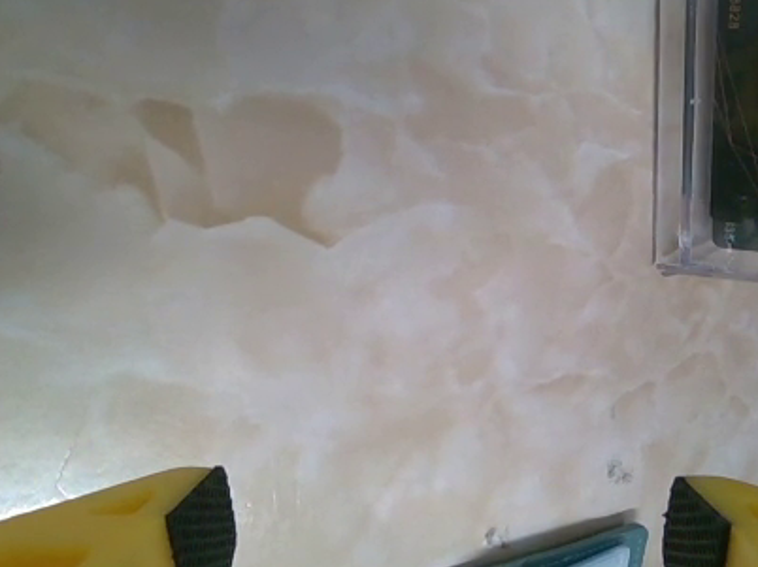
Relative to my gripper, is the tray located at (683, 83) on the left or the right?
right
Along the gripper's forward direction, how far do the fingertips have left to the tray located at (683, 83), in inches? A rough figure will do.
6 inches
